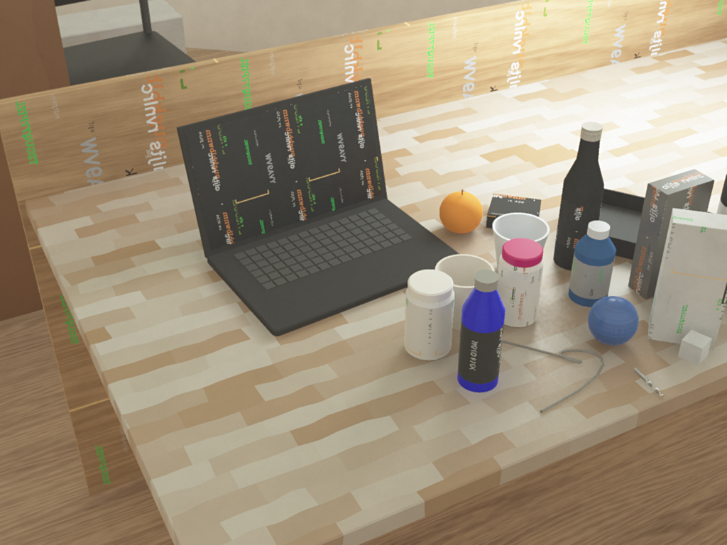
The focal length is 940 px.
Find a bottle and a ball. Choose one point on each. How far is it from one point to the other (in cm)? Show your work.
Bottle: pixel (580, 195), depth ~ 137.8 cm
Ball: pixel (613, 321), depth ~ 126.0 cm
Difference across the image ~ 17.9 cm
Depth difference = 137.8 - 126.0 = 11.8 cm
Distance = sqrt(difference across the image**2 + depth difference**2) = sqrt(17.9**2 + 11.8**2) = 21.4 cm
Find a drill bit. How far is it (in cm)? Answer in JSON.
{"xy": [647, 382], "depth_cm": 123.4}
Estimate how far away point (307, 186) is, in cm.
152.7
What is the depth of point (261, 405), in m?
1.21
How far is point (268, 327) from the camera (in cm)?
132.7
